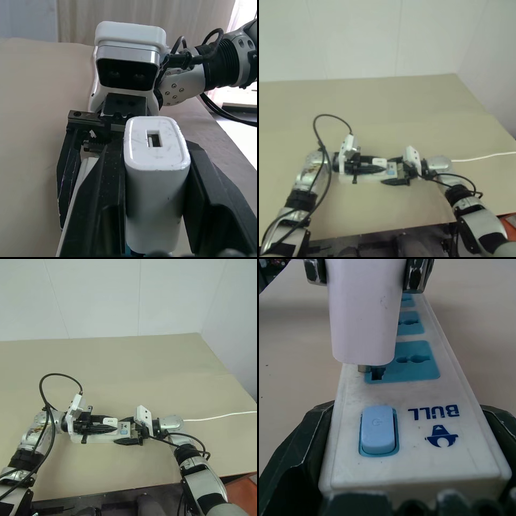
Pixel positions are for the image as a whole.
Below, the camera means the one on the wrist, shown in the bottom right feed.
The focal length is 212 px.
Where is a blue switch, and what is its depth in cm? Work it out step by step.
Location: (377, 430)
Endpoints: (361, 430), (394, 430)
Apparent size = 394 - 361 = 33 px
Real size ≈ 1.1 cm
Distance from the camera = focal length × real size / apparent size = 212 × 1.1 / 33 = 7.1 cm
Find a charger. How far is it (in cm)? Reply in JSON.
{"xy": [361, 313], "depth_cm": 7.0}
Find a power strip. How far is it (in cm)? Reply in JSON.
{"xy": [432, 436], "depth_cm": 6.9}
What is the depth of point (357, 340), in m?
0.07
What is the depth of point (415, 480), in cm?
6.0
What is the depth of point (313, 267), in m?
0.07
